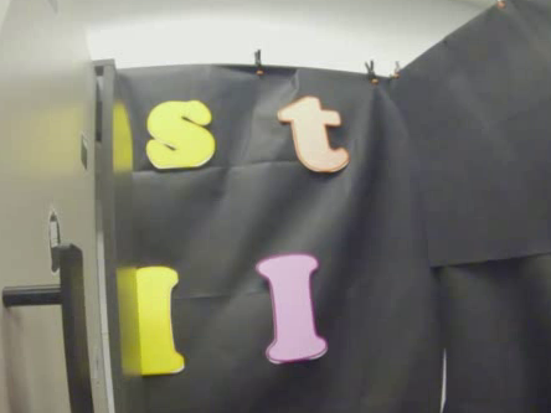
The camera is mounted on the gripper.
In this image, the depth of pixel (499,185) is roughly 32 in.
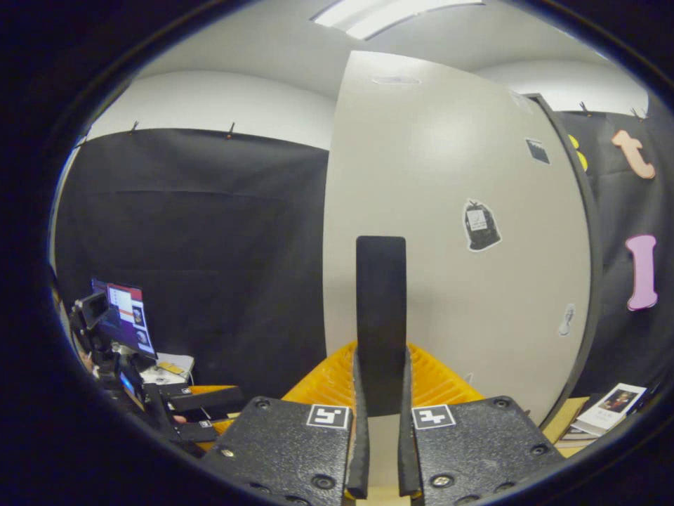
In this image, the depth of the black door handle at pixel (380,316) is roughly 5 in.
